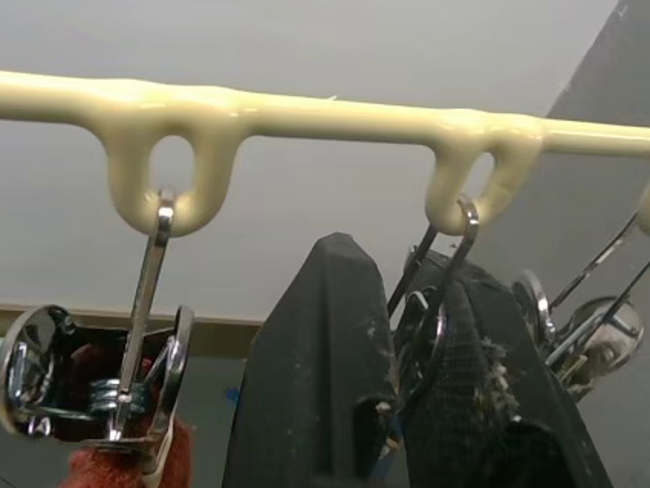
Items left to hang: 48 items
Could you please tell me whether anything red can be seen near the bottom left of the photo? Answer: Yes, there is something red near the bottom left.
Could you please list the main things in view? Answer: Cream looped rail, metal clips, red fabric, black gripper fingers
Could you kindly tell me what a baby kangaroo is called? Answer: A joey
Distance to point (432, 213) exceeds distance to point (474, 322) by how much? Answer in a sentence. Answer: The depth offset of point (432, 213) relative to point (474, 322) is 2.0 cm.
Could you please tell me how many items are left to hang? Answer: 48 items
From the camera's point of view, which is nearer: point (450, 268) or point (269, 465)? Answer in a sentence. Answer: In the depth comparison of point (450, 268) and point (269, 465), the closer one is point (269, 465).
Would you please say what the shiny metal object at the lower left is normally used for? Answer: Gripping and hanging up fabric items
